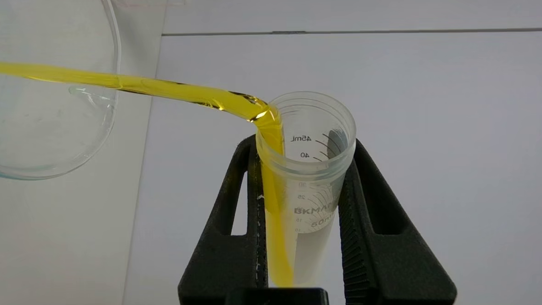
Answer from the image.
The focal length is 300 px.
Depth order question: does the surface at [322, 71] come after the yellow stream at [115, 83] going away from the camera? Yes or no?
Yes
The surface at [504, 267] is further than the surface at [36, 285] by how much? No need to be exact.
0.10 m, approximately.
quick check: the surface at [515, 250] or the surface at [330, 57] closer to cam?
The surface at [515, 250].
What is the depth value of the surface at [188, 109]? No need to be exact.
It's 0.37 m away.
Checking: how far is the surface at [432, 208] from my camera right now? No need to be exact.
0.32 m or so.
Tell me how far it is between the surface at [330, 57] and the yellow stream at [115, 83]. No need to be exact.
~0.25 m
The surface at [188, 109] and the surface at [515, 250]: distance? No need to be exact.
Around 0.39 m.
